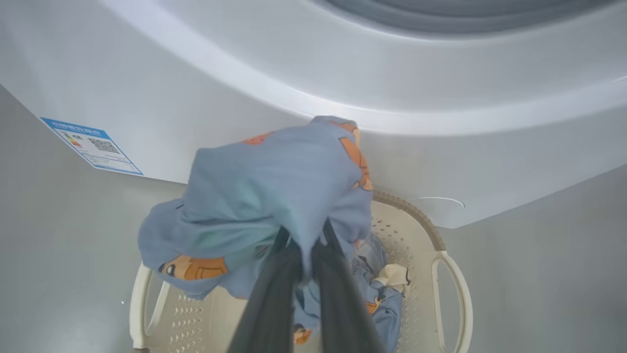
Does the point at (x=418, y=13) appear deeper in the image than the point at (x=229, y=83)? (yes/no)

no

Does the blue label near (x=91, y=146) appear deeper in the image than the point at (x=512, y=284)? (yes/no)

no

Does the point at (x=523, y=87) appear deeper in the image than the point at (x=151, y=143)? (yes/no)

no

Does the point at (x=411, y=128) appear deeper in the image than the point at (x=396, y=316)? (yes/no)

no

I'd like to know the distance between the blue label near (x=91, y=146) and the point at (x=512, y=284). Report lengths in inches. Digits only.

26.6

